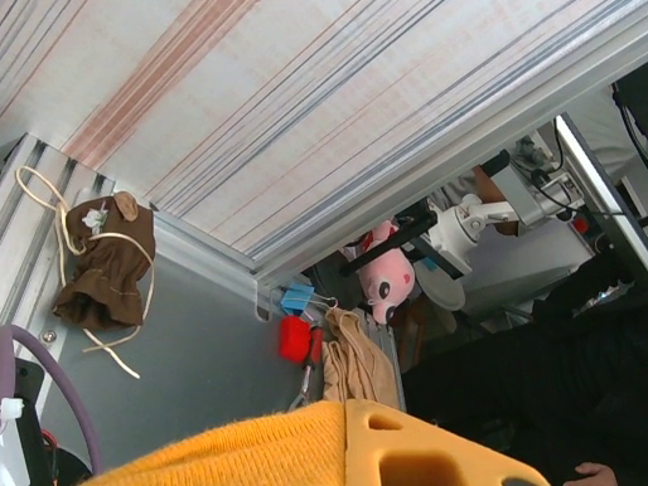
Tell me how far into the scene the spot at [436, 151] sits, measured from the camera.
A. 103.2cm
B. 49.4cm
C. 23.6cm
B
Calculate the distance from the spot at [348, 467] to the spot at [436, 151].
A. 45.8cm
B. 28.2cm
A
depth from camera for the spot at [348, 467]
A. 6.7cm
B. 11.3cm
A
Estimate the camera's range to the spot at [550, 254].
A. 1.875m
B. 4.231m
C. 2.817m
C
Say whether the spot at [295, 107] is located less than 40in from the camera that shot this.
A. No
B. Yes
B
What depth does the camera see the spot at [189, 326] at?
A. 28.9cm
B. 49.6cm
B
